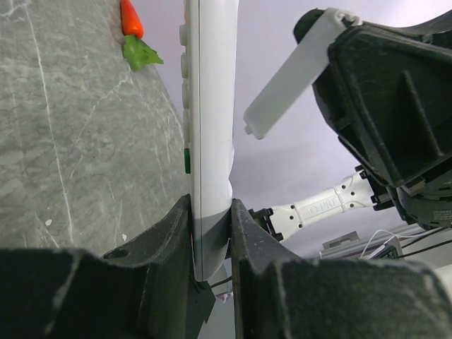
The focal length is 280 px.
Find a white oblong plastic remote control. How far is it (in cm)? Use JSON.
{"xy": [209, 30], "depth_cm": 9.8}
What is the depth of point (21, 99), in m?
0.305
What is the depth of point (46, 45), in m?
0.380
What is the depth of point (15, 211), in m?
0.250
